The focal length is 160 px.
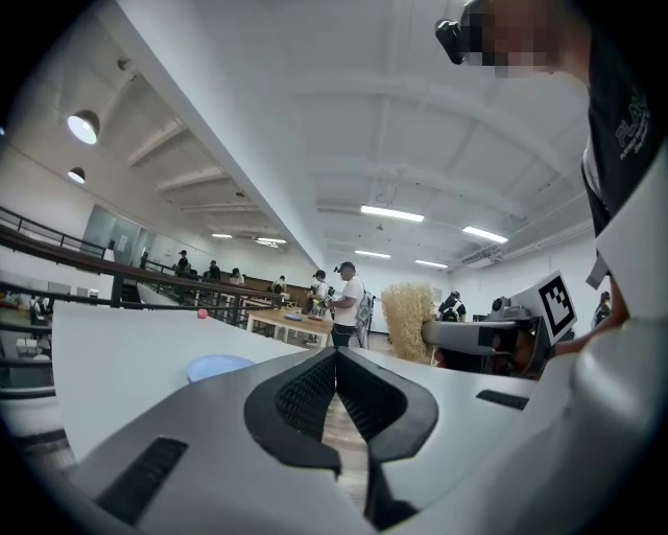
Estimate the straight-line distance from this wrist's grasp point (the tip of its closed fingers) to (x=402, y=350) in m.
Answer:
0.080

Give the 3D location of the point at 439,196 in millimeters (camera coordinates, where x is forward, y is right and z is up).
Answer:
(3111, 2515, 1739)

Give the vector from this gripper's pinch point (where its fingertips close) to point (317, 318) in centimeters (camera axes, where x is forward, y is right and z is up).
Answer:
(233.5, -25.0, -70.2)

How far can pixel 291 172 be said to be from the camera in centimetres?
248.1

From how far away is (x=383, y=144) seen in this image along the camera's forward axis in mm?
2296

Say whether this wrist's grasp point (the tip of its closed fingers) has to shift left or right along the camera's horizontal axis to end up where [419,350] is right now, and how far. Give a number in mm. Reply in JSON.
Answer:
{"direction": "right", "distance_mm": 79}

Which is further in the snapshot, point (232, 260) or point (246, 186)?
point (232, 260)

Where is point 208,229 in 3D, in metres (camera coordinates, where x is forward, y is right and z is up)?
(5.694, -5.400, 1.795)

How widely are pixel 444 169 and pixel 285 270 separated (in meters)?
5.917

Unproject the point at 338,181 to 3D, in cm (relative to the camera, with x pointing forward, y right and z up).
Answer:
(331.4, 12.8, 203.8)

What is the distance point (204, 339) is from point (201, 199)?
6.122 metres

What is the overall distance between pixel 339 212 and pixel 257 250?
12.584 ft

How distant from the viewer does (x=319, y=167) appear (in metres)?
2.994

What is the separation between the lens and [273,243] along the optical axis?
6.119 metres

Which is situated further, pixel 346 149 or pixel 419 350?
pixel 346 149

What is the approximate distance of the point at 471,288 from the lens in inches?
201.42

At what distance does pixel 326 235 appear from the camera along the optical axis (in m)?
5.901

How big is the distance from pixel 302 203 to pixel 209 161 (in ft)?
9.284

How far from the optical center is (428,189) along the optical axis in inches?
118.48

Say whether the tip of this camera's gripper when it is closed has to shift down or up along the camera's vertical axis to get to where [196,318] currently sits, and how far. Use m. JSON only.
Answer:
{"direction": "down", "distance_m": 0.281}

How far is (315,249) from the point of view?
4.936 m

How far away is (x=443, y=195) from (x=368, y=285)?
411.3 cm

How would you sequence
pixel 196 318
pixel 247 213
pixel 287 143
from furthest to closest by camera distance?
1. pixel 247 213
2. pixel 287 143
3. pixel 196 318

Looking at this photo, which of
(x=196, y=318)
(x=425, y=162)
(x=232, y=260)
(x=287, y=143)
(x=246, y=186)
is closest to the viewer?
(x=196, y=318)

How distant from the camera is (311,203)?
3.834 meters

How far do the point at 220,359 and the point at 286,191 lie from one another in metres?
2.620

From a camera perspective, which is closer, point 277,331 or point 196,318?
point 196,318
